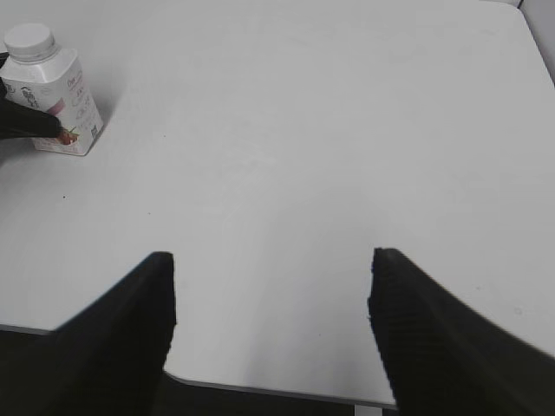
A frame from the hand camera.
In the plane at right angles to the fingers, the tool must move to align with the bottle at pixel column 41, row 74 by 20 centimetres to the left and 1 centimetre up.
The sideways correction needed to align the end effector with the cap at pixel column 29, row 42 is 20 centimetres to the left.
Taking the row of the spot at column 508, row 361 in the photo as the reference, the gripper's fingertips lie above it.
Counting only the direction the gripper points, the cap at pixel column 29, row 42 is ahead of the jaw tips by 29 centimetres.
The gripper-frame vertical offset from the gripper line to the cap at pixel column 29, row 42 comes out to 4 centimetres up.
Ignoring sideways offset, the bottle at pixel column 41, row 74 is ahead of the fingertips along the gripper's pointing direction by 29 centimetres.
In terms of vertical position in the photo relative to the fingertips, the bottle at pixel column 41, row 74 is further up.
